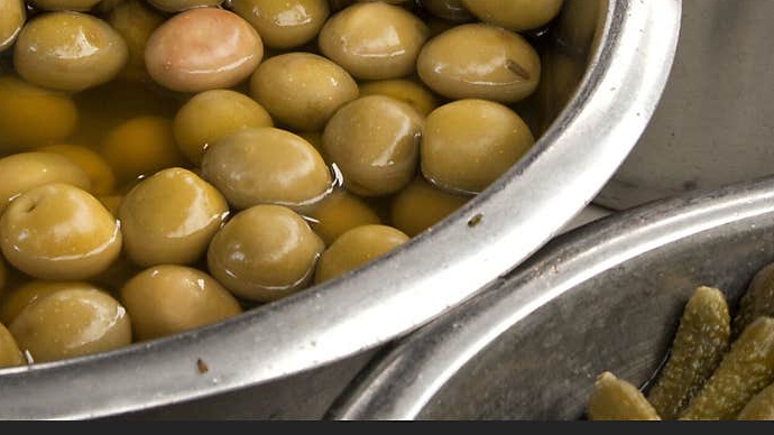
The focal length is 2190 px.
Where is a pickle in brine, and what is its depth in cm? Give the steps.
Location: (692, 352)
Edges: (663, 418), (719, 292)
Apparent span = sqrt((719 - 663)^2 + (418 - 292)^2) = 138 px
Physical span: about 2.9 cm
Depth = focal length * physical span / apparent span = 2190 * 2.9 / 138 = 46.0 cm
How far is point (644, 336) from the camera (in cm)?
47.0
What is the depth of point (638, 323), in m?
0.467
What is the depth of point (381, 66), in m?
0.454
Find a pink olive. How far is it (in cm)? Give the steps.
Location: (202, 51)
Edges: (144, 58), (261, 43)
Apparent span = sqrt((261 - 144)^2 + (58 - 43)^2) = 118 px
Physical span: about 2.4 cm
Depth = focal length * physical span / apparent span = 2190 * 2.4 / 118 = 44.5 cm
